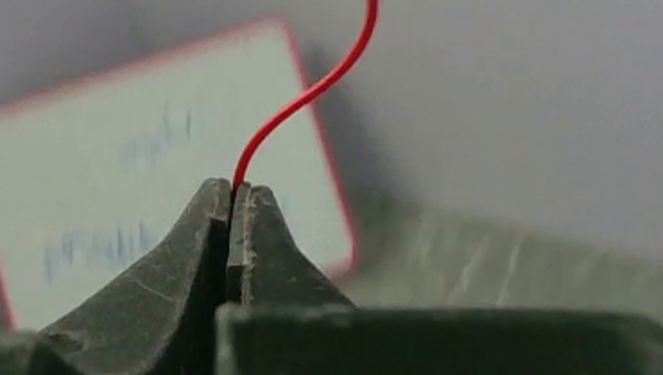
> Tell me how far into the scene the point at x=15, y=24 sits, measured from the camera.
It's 94.3 cm away.
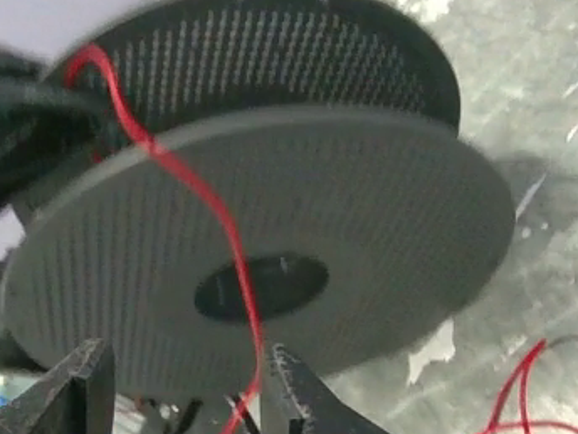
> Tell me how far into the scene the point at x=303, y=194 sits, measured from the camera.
It's 23.9 cm away.
